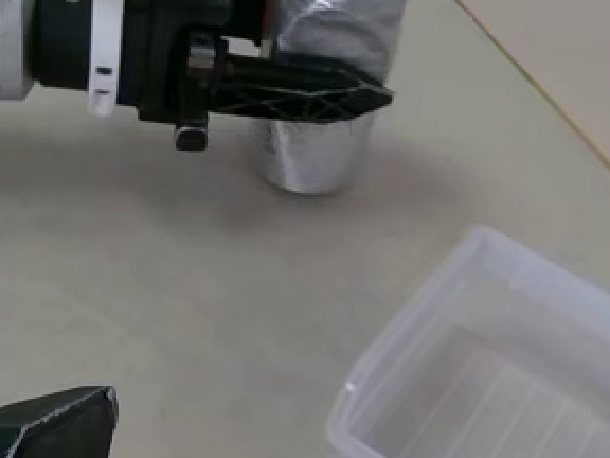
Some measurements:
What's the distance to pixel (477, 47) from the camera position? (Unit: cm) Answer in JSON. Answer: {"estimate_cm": 51.3}
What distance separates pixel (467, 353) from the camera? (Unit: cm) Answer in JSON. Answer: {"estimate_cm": 33.8}
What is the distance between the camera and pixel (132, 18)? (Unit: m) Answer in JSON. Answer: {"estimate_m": 0.310}
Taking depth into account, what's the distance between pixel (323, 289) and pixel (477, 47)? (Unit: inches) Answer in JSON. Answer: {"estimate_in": 9.0}
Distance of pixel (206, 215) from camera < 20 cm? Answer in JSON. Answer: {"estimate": false}
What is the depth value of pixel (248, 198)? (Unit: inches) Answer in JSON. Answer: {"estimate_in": 15.1}
